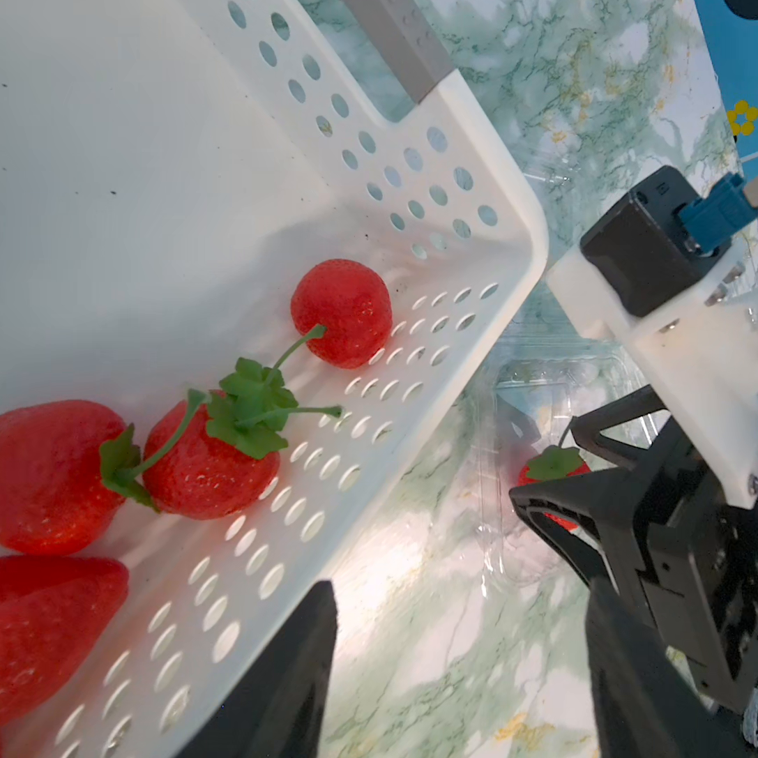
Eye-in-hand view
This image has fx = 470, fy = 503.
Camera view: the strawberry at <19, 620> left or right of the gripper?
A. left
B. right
A.
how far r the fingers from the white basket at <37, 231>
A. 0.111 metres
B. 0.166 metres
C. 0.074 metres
B.
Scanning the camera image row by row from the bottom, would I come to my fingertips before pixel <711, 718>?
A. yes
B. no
B.
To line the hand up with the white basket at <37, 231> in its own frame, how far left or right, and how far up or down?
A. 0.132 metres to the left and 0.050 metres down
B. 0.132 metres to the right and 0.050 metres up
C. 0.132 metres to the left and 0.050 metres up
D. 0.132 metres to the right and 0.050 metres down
C.
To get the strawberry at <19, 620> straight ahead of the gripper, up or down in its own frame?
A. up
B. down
B.
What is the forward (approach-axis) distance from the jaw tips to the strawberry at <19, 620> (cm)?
1.5 centimetres
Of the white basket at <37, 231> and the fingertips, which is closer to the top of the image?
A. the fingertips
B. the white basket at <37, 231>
B.
